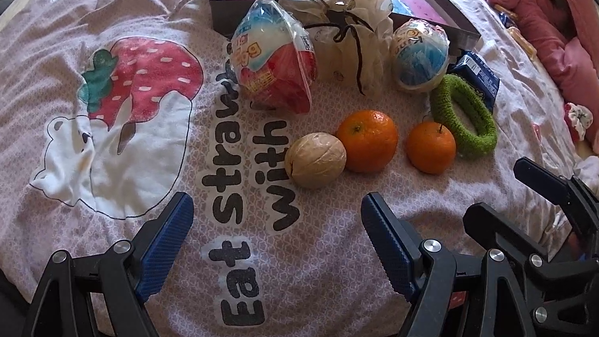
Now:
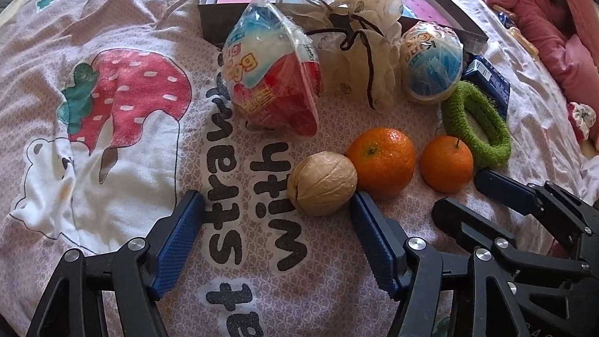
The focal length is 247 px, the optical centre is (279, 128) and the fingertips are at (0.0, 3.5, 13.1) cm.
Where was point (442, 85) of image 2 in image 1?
[426, 76]
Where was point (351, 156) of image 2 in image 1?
[340, 135]
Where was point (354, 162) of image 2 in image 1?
[343, 142]
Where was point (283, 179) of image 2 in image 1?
[281, 152]
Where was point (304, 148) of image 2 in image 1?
[300, 127]
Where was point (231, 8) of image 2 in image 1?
[239, 3]
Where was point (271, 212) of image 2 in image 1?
[269, 179]
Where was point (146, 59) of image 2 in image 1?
[161, 46]
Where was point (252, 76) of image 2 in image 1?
[257, 61]
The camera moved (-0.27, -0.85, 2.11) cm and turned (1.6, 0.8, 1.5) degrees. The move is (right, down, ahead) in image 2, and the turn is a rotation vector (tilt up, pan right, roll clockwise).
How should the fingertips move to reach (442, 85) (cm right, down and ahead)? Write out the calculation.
Match in image 1: (426, 76)
Lens distortion: too large to triangulate
Depth: about 13.3 cm
Right of the camera: about 10.5 cm
Down from the camera: about -2.8 cm
From the fingertips = (right, down, depth) - fingertips = (10.5, -2.8, 13.3) - (0.0, 3.5, 13.1) = (10.5, -6.3, 0.2) cm
Between the fingers? no
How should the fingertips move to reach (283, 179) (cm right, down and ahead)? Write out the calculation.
Match in image 1: (281, 152)
Lens distortion: small
Without the rotation = (281, 152) rotated by (-1.6, -0.8, -1.5) degrees = (278, 159)
Disparity in y = 159 - 179 = -20 px
Pixels from centre = 159 - 128 = 31 px
Depth = (focal length * move down - pixels from centre * move ahead) / disparity = (247 * (-0.85) - 31 * 2.11) / (-20) = (-209.95 - 65.41) / (-20) = -275.36 / (-20) = 13.8 cm
Right of the camera = (x - centre x) * depth / focal length = (283 - 279) * 13.8 / 247 = 0.2 cm
Down from the camera = (y - centre y) * depth / focal length = (179 - 128) * 13.8 / 247 = 2.8 cm
From the fingertips = (right, down, depth) - fingertips = (0.2, 2.8, 13.8) - (0.0, 3.5, 13.1) = (0.2, -0.7, 0.7) cm
Between the fingers? maybe
